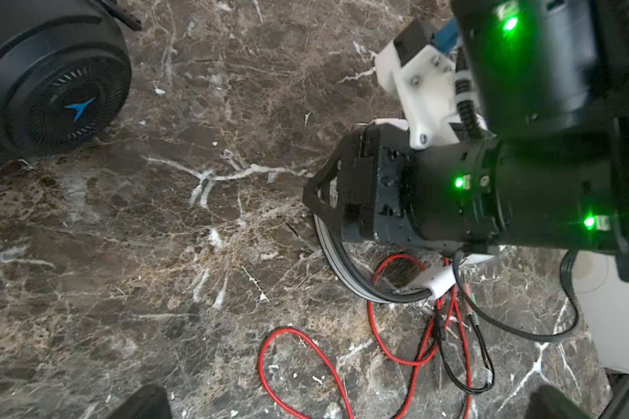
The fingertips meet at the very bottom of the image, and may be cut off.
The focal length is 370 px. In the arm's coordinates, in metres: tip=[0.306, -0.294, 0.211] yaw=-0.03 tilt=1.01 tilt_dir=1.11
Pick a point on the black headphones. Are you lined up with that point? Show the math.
Black headphones: pixel (4, 46)
Going straight down, the gripper lands at: (180, 388)
Error right in the picture ≈ -0.117 m
Error up in the picture ≈ 0.138 m
Picture right, in the arm's axes = (cos(yaw), sin(yaw)) = (cos(-0.03), sin(-0.03)) = (1.000, -0.030)
Picture up, in the arm's axes = (-sin(yaw), cos(yaw)) = (0.030, 1.000)
Move = error right × picture right + error up × picture up = -0.117 × (1.000, -0.030) + 0.138 × (0.030, 1.000) = (-0.113, 0.142) m
Goal = tip + move = (0.306, -0.294) + (-0.113, 0.142) = (0.193, -0.152) m
Distance to move = √((-0.113)² + 0.142²) = 0.181 m
Lined up (within 0.02 m)? 0.181 ≥ 0.02, so no
